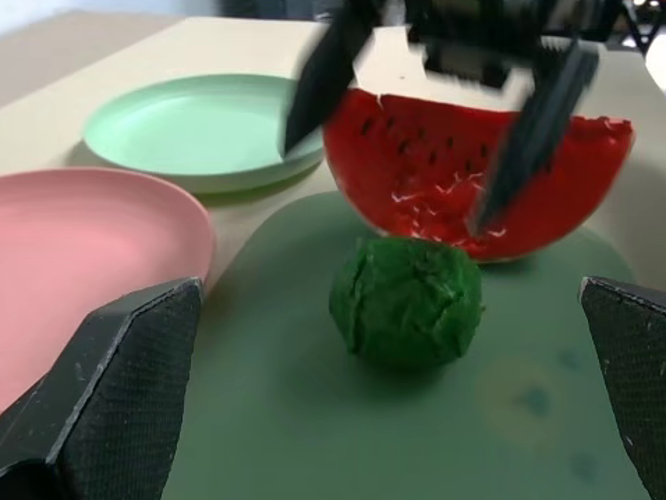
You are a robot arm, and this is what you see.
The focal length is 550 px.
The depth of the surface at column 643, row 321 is 8 cm.
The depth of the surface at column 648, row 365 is 8 cm.
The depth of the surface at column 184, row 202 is 32 cm.
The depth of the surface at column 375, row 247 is 22 cm.
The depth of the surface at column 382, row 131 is 28 cm.
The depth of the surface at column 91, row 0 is 88 cm.
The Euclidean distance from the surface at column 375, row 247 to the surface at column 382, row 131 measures 9 cm.
